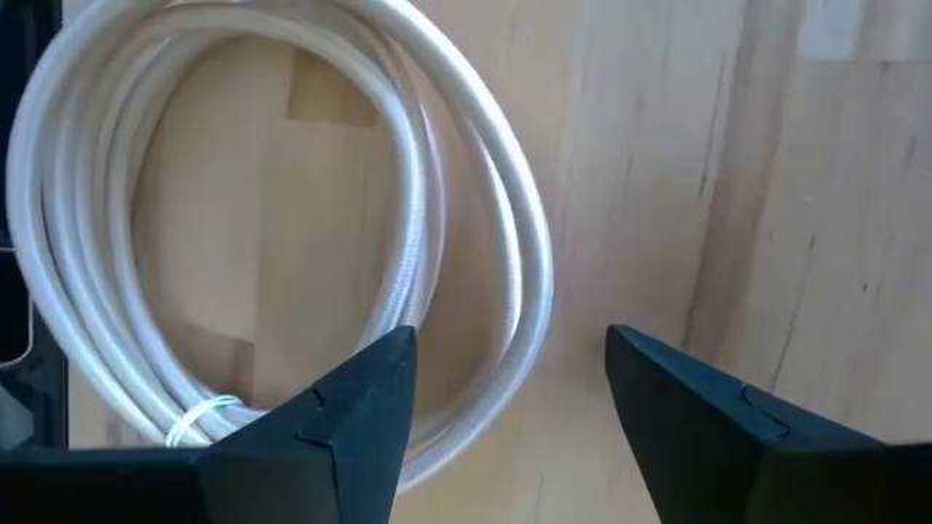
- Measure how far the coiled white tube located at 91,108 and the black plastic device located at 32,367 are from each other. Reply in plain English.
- Roughly 4.3 inches in a straight line.
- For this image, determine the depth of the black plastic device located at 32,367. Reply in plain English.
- That's 6.9 inches.
